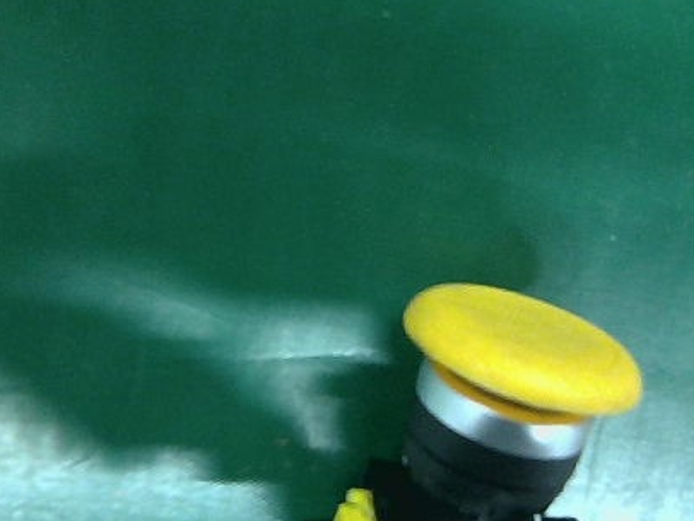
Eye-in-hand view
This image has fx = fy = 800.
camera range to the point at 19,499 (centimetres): 14.3
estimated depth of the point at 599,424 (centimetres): 15.3
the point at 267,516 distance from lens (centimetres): 15.0
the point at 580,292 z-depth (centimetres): 14.5
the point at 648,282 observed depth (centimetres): 14.6
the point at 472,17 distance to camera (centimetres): 13.1
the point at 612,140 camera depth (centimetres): 13.9
